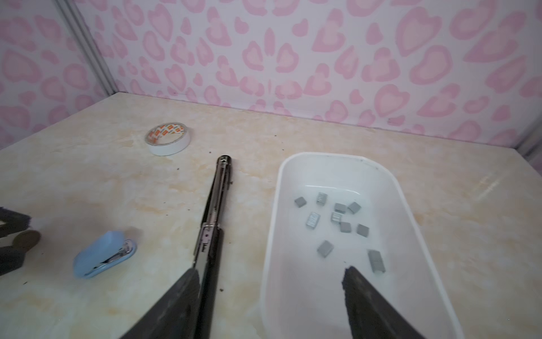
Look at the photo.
Which way should the wrist camera pan, left or right, to push the small blue stapler at pixel (x=102, y=254) out of the image soonest? right
Which half of the frame is the worse place to drop a tool that must not touch the small blue stapler at pixel (x=102, y=254), left or right? left
